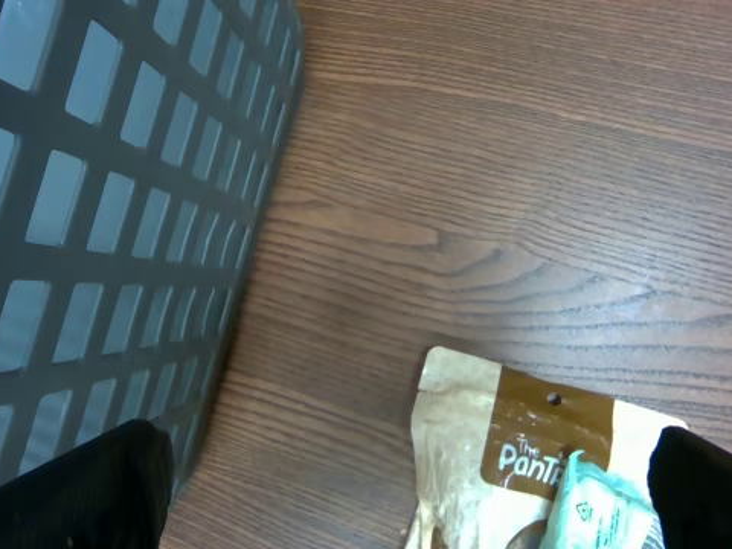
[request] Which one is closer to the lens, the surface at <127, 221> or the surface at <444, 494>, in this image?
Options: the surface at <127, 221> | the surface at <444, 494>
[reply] the surface at <127, 221>
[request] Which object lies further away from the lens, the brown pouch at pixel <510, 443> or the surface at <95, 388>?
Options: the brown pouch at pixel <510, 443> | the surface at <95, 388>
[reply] the brown pouch at pixel <510, 443>
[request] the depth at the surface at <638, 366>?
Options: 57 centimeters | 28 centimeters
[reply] 28 centimeters
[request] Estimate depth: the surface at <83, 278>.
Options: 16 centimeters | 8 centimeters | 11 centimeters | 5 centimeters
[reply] 16 centimeters
